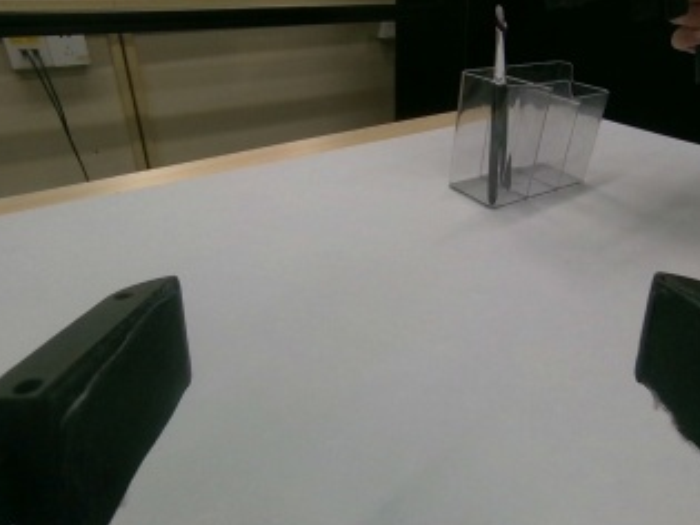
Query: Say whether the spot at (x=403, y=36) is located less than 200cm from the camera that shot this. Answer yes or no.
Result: yes
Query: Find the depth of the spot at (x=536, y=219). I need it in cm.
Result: ~38.5cm
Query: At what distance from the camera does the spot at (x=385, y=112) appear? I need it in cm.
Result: ~187.4cm
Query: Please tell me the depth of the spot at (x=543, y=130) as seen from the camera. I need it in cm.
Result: ~38.2cm
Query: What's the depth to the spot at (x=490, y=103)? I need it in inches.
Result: ~14.6in
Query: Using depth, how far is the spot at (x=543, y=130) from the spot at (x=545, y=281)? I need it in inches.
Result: ~5.6in
